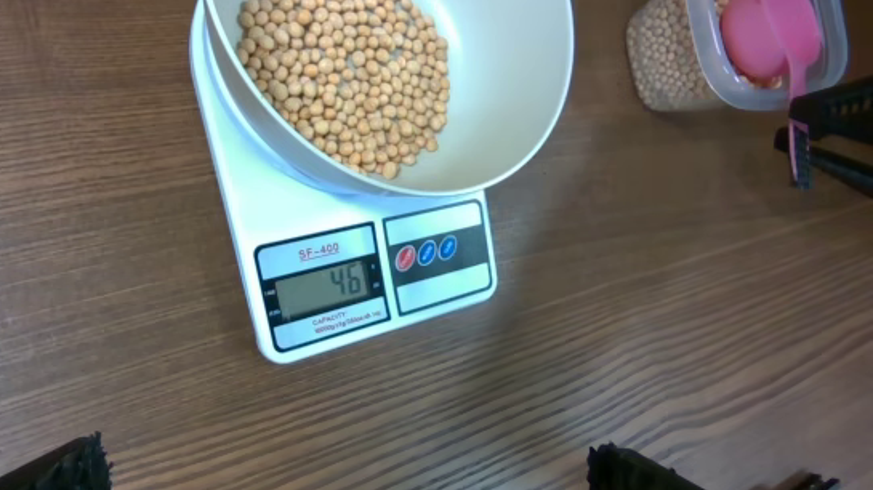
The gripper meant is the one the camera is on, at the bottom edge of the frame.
How far should the fingers shift up or down, in the wrist frame, to be in line with the bowl at pixel x=508, y=34?
7.1 centimeters up
How far does the bowl at pixel x=508, y=34 sit to either side of the jaws?
7.4 centimeters right
how much do i slide the jaws over and up or down so they're lined up on the pink scoop at pixel x=768, y=23
28.4 centimeters right, 7.9 centimeters up
What's the approach-axis offset to the scale at pixel x=362, y=263 from the fingertips?
18.4 centimeters
Is the gripper pointing at the scale at pixel x=362, y=263 tightly enough, meaning within 5 centimeters?
Yep
